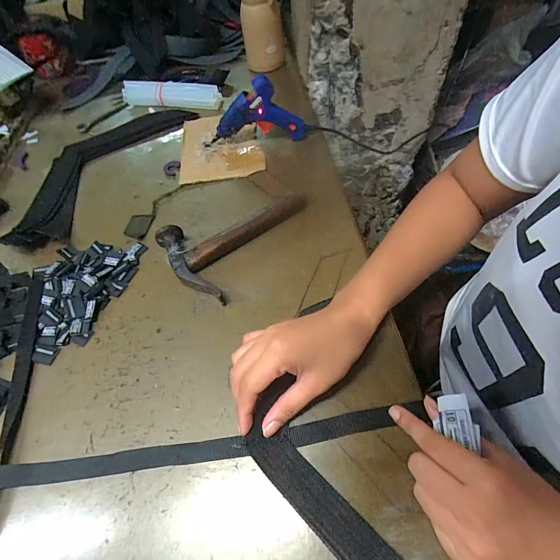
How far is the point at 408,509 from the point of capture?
0.24 meters

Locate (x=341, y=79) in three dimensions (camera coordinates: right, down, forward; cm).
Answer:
(10.0, -32.7, 52.7)

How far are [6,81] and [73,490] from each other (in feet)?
2.17

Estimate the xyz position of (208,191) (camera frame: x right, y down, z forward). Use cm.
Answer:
(-10.3, -12.7, 46.4)

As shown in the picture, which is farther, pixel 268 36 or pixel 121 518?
pixel 268 36

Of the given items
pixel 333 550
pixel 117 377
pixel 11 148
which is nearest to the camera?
pixel 333 550

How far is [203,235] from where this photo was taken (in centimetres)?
41.7

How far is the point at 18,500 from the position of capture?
0.26m

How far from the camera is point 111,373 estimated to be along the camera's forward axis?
0.32 metres

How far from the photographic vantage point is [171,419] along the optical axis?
0.29m

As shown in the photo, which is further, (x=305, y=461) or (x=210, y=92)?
(x=210, y=92)

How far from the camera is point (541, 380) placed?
0.22 metres

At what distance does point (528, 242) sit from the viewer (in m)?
0.22

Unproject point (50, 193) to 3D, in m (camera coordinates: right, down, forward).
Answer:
(-0.322, -0.122, 0.454)

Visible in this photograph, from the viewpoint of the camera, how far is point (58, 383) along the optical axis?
0.32 meters

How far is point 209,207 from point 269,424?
29.7cm

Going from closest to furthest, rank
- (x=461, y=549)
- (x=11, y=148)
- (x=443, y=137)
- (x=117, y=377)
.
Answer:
(x=461, y=549)
(x=117, y=377)
(x=11, y=148)
(x=443, y=137)

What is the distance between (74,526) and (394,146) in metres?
0.68

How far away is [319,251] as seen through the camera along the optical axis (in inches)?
15.03

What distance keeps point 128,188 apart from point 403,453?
47.6cm

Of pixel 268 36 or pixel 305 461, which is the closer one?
pixel 305 461

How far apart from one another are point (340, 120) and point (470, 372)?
470 mm

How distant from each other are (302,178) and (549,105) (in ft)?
0.90
